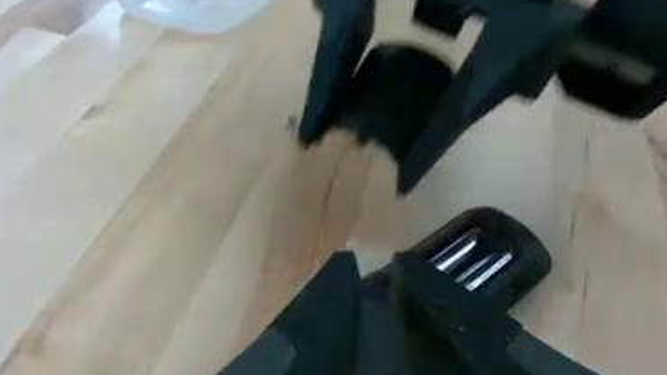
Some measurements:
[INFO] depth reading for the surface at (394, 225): 253 mm
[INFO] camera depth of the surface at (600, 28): 209 mm
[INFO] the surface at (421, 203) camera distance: 265 mm
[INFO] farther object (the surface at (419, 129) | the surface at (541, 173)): The surface at (541, 173)
